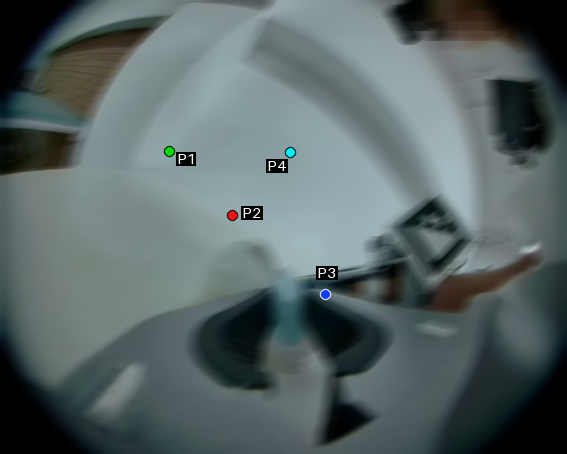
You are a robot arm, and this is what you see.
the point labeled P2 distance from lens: 0.50 meters.
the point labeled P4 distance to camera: 0.48 meters.
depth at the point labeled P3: 0.09 meters.
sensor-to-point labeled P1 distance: 0.35 meters.
